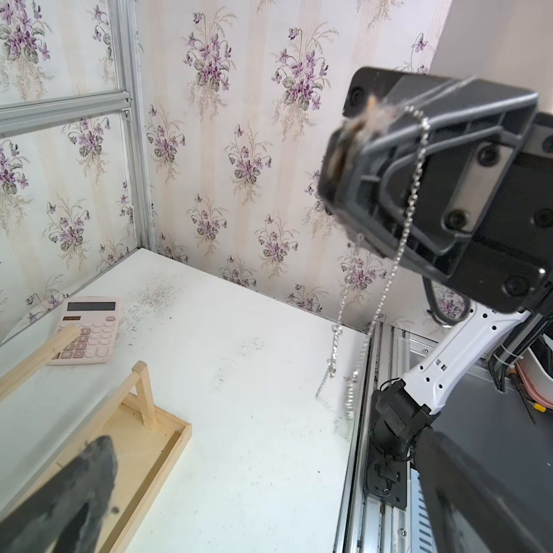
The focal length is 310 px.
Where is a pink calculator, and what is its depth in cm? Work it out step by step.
Position in the image: (94, 314)
Endpoints: (79, 364), (93, 296)
Size in the image = √((93 − 79)² + (364 − 296)²) = 69 px
Actual size ≈ 14.5 cm
Depth = focal length × actual size / size in the image = 310 × 14.5 / 69 = 65.1 cm
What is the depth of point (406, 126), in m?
0.07
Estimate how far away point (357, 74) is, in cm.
14.0
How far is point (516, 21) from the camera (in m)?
0.11
